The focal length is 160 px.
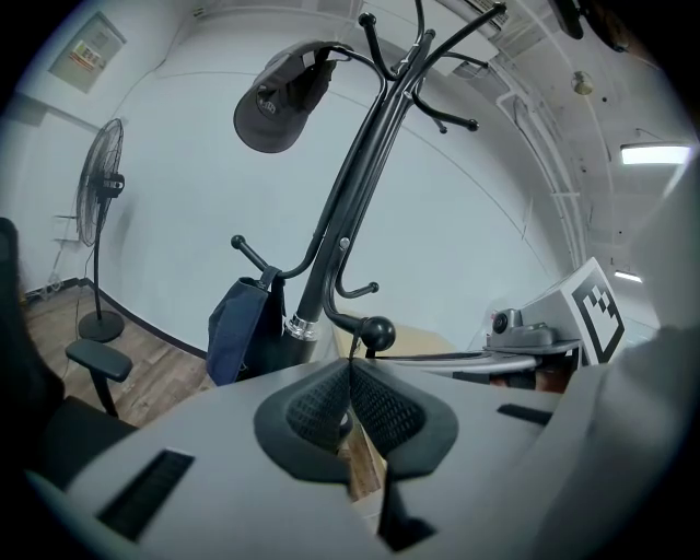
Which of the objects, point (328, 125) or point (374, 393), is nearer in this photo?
point (374, 393)

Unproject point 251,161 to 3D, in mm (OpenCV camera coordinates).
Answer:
(-685, -824, 909)

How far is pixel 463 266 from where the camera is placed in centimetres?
138.6

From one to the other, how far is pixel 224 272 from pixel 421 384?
134.0cm

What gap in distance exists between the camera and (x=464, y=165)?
1.184 metres

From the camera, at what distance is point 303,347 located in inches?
8.94

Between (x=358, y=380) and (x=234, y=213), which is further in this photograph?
(x=234, y=213)

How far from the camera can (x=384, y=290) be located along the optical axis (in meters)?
1.301

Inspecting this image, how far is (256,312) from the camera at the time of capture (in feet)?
0.661

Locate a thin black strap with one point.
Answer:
[352, 351]

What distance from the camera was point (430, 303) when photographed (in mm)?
1404

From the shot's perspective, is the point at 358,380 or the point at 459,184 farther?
the point at 459,184

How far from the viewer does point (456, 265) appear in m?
1.371

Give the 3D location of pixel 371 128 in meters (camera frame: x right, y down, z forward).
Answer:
(0.030, -0.206, 0.179)

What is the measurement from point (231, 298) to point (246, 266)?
3.281ft

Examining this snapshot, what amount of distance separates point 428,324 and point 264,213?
5.363 feet

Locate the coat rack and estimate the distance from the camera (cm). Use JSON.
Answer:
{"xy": [339, 220], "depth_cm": 19.3}

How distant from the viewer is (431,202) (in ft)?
3.974

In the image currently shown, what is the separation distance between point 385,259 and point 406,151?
0.898 m
